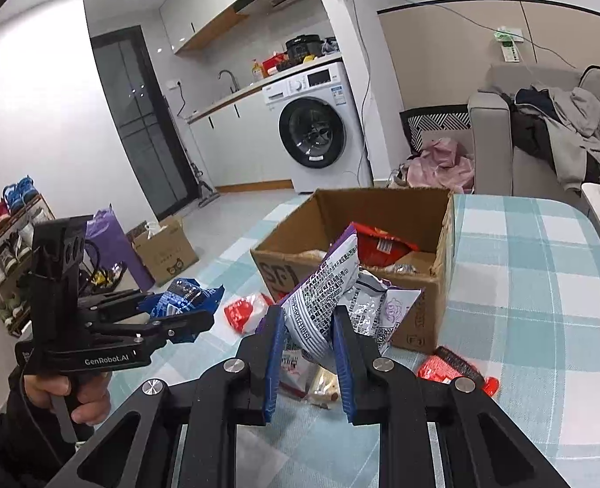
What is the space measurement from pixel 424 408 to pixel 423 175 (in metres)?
1.815

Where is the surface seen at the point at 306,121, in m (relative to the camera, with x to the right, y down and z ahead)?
(0.042, -0.905, 1.854)

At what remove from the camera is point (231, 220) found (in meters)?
2.252

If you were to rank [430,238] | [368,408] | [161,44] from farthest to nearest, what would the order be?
[161,44] → [430,238] → [368,408]

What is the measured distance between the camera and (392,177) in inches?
66.80

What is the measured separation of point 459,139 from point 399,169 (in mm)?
586

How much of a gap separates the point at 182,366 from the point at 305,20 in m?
2.512

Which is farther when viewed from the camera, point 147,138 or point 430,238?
point 147,138

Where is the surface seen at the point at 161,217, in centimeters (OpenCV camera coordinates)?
(-150.9, -29.3, 266.1)

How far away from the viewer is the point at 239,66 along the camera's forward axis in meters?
2.378

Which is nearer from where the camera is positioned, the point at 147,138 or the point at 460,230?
the point at 460,230

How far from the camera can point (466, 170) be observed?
142.9 centimetres

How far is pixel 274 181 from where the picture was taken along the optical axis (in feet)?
7.907

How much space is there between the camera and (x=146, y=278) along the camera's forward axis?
5.088 feet

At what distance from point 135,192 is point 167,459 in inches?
83.73

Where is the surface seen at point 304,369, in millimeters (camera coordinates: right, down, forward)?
(4, 128, 256)

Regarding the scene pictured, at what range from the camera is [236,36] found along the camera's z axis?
84.58 inches

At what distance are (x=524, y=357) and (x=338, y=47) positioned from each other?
190.5 cm

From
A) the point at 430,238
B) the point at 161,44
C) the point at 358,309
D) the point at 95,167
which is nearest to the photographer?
the point at 358,309

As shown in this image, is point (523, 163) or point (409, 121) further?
point (409, 121)

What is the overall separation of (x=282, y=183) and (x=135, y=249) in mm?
1380

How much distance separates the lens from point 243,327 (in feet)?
1.162

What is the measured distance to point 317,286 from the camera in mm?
122
